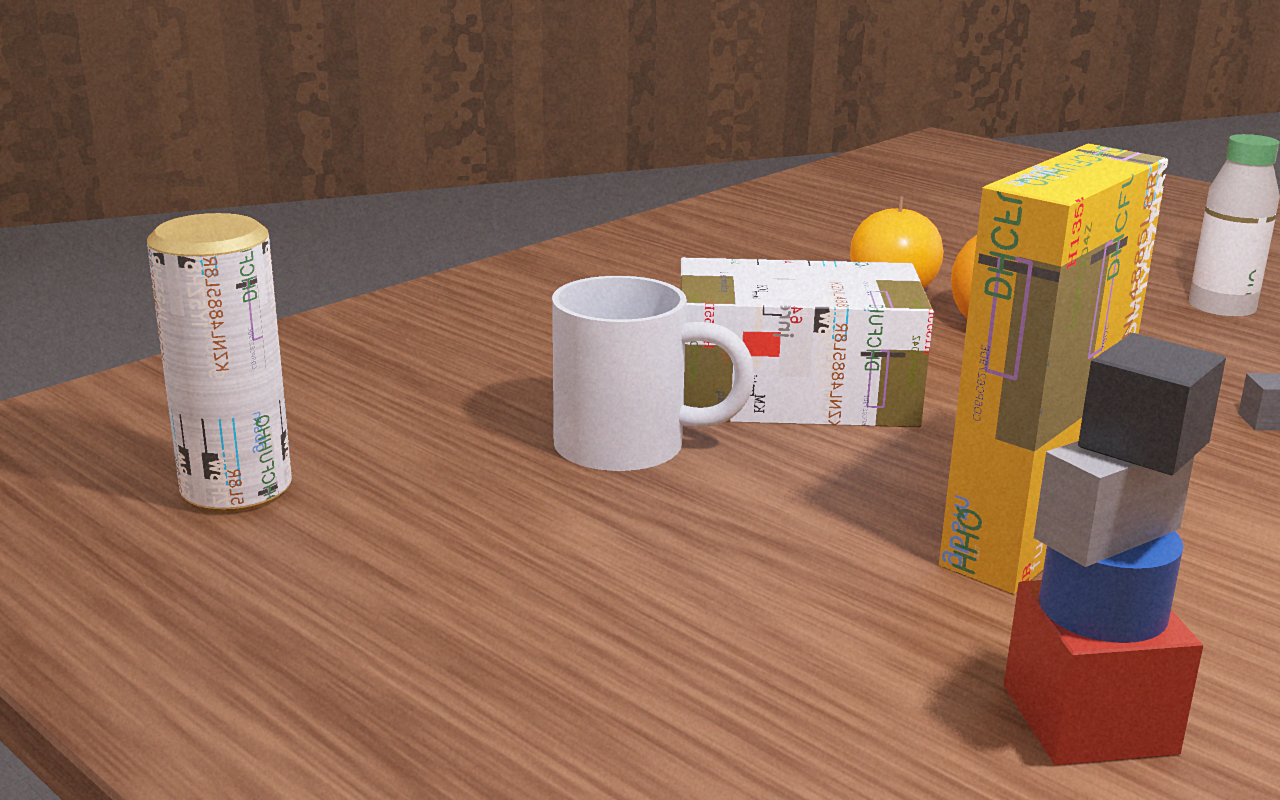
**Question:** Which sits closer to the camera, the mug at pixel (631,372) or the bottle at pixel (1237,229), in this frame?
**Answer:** The mug.

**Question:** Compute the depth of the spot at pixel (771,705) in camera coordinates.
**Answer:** 54.7cm.

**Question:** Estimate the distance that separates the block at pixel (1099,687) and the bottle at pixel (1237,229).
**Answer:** 52.0cm.

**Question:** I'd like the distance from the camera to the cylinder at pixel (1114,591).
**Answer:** 49.5cm.

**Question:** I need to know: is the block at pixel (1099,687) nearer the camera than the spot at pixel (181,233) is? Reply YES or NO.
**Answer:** YES.

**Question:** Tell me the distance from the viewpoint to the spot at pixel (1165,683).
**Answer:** 50.8cm.

